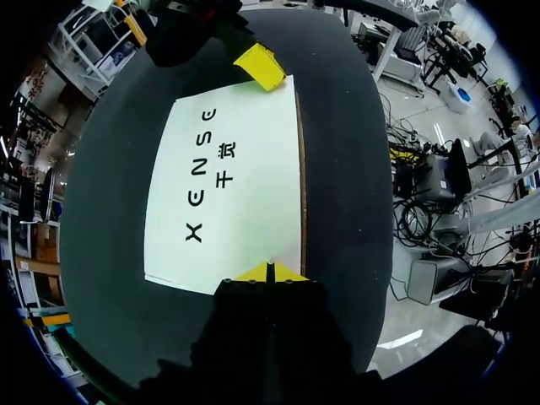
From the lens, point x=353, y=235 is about 16.0 cm away.
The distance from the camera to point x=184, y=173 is 15.1 cm.
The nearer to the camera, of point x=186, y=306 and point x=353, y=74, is point x=186, y=306.
